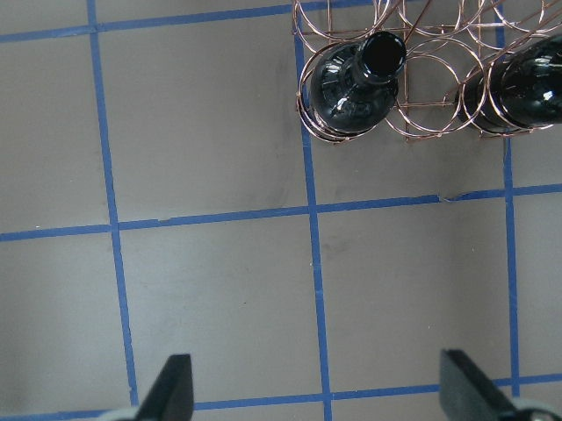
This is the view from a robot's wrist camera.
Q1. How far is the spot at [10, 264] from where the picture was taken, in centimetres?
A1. 50.5 centimeters

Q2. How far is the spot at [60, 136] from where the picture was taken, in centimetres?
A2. 49.1 centimeters

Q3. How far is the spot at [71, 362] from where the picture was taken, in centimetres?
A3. 51.4 centimeters

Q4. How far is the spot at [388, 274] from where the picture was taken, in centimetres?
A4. 49.9 centimeters

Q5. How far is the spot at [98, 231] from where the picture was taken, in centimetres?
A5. 50.0 centimeters

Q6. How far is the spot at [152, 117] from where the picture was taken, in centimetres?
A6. 48.8 centimeters

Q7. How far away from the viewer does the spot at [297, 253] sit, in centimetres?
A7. 49.8 centimeters

